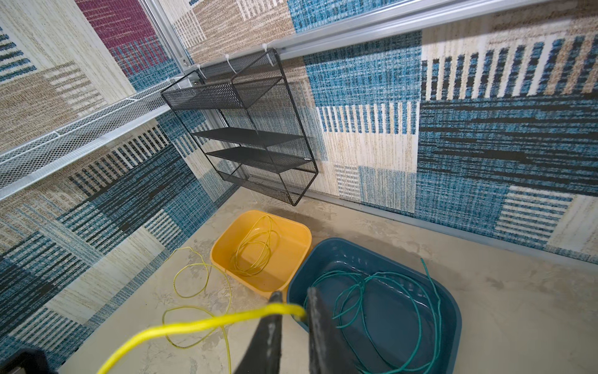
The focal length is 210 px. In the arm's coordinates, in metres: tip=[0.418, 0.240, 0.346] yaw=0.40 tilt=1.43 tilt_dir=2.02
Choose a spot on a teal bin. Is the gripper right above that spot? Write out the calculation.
Teal bin: pixel (453, 323)
Spot straight below the gripper: (293, 304)
Error right in the picture: about 0.143 m
Error up in the picture: about 0.079 m, ignoring height (the point only appears below the landing spot because of the viewpoint)
Picture right, in the arm's axes = (cos(yaw), sin(yaw)) = (cos(0.40), sin(0.40)) = (0.921, 0.389)
Picture up, in the arm's axes = (-sin(yaw), cos(yaw)) = (-0.389, 0.921)
Move = error right * picture right + error up * picture up = 0.143 * (0.921, 0.389) + 0.079 * (-0.389, 0.921) = (0.101, 0.128) m
Goal = tip + move = (0.418, 0.240) + (0.101, 0.128) = (0.519, 0.368) m
Distance to move = sqrt(0.101^2 + 0.128^2) = 0.163 m
Lined up (within 0.02 m)? 0.163 >= 0.02, so no
